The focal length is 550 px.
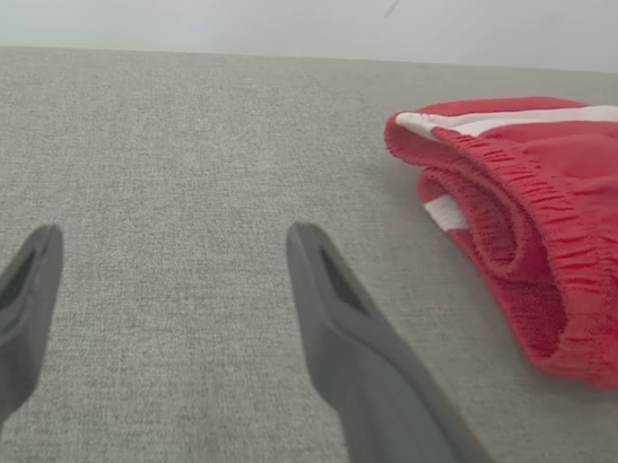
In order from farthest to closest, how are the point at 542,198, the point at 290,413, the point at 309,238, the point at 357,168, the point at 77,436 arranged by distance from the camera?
1. the point at 357,168
2. the point at 542,198
3. the point at 290,413
4. the point at 77,436
5. the point at 309,238

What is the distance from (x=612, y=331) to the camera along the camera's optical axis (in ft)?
0.667

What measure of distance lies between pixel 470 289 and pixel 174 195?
0.127 meters

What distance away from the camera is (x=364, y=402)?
0.079m

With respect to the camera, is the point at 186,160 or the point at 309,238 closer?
the point at 309,238

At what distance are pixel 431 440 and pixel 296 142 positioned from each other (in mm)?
236

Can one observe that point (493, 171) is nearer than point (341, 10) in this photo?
Yes

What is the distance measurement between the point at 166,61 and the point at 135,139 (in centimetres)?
11.5

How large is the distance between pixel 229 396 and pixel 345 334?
103 mm

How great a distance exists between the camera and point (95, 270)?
0.650 ft

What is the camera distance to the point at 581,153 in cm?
23.9

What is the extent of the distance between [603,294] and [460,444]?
0.149m

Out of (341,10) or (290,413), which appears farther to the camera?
(341,10)

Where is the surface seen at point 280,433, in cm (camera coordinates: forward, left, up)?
(17.1, 0.9, -6.2)

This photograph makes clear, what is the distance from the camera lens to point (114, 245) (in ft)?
0.688

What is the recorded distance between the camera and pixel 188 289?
20.1 cm

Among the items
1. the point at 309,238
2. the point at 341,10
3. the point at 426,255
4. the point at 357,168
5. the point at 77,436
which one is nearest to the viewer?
the point at 309,238

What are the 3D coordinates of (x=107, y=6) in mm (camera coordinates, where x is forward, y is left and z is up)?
(519, 198, 229)

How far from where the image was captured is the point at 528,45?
0.666m

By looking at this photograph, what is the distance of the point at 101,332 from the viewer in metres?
0.180

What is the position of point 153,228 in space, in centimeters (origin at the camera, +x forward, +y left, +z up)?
(22.1, 6.4, 0.1)

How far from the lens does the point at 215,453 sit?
0.530 ft

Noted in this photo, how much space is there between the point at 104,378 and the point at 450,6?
1.867ft
